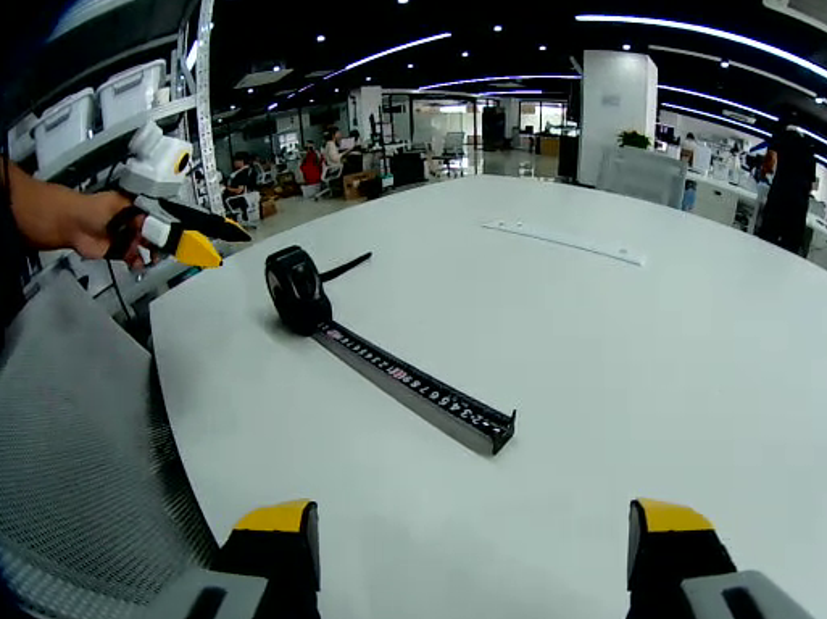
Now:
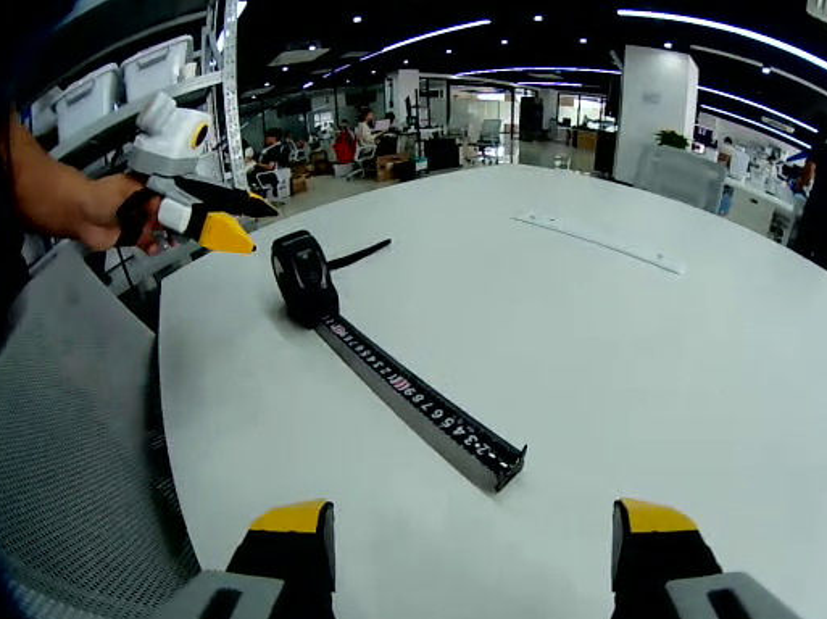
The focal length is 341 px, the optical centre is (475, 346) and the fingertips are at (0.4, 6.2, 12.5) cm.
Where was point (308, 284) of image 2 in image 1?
[304, 295]
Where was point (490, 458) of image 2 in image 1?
[485, 426]
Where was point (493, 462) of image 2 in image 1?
[488, 429]
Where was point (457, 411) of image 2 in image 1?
[451, 391]
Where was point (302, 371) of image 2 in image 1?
[299, 375]
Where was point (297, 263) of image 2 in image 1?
[293, 276]
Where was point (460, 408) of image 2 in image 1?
[453, 388]
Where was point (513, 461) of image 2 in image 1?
[505, 426]
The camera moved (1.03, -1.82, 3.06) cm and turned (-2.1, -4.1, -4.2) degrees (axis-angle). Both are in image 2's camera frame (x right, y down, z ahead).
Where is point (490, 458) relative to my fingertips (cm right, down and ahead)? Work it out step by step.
Match in image 1: (485, 426)
Lens distortion: too large to triangulate
Depth by eye ≈ 18.3 cm
Right of the camera ≈ 0.8 cm
Down from the camera ≈ 6.2 cm
Offset = (right, down, depth) − fingertips = (0.8, 6.2, 18.3) − (0.4, 6.2, 12.5) = (0.4, 0.0, 5.8) cm
Between the fingers? no
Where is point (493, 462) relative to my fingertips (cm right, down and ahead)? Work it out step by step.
Match in image 1: (488, 429)
Lens distortion: too large to triangulate
Depth by eye ≈ 18.1 cm
Right of the camera ≈ 1.0 cm
Down from the camera ≈ 6.4 cm
Offset = (right, down, depth) − fingertips = (1.0, 6.4, 18.1) − (0.4, 6.2, 12.5) = (0.6, 0.2, 5.6) cm
Between the fingers? no
